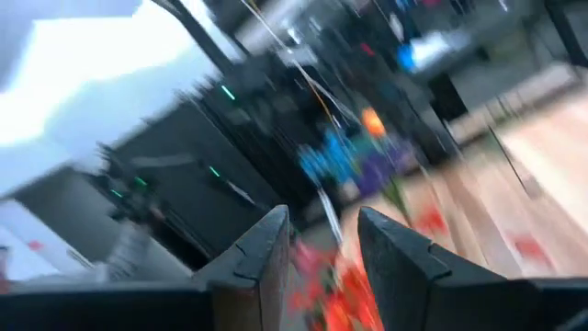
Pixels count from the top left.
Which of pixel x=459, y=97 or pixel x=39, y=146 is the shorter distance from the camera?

pixel x=459, y=97

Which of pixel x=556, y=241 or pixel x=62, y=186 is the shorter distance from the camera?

pixel x=556, y=241

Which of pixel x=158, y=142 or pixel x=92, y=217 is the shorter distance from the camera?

pixel x=158, y=142

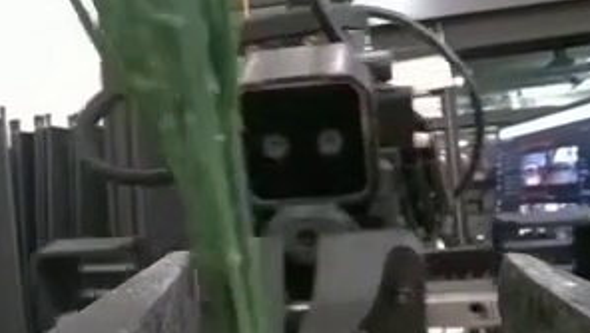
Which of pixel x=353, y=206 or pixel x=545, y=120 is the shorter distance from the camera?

pixel x=353, y=206

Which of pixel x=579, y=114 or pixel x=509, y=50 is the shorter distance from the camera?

pixel x=579, y=114

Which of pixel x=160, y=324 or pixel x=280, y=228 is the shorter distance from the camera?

pixel x=160, y=324

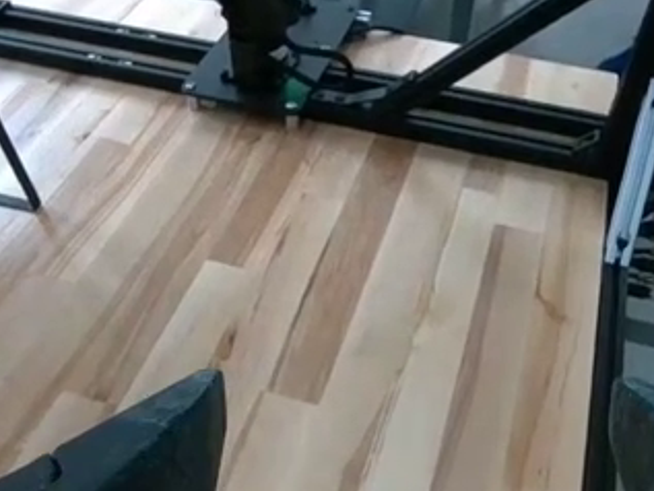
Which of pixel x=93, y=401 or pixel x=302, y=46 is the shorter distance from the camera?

pixel x=93, y=401

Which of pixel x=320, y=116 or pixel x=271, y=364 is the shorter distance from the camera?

pixel x=271, y=364

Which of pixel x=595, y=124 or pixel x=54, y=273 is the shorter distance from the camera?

pixel x=54, y=273

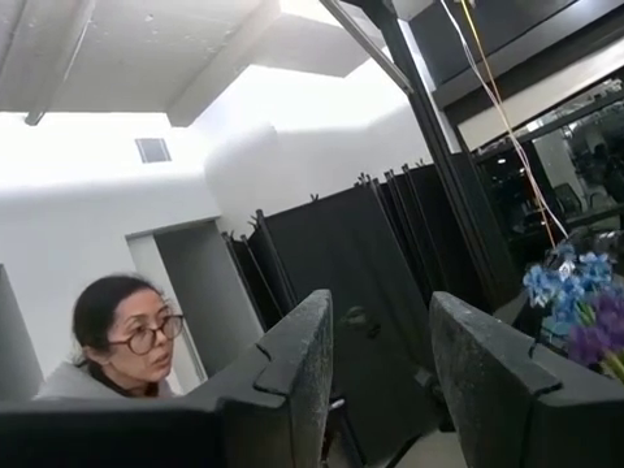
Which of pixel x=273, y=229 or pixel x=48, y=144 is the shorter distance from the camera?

pixel x=273, y=229

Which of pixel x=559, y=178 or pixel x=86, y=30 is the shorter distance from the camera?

pixel x=86, y=30

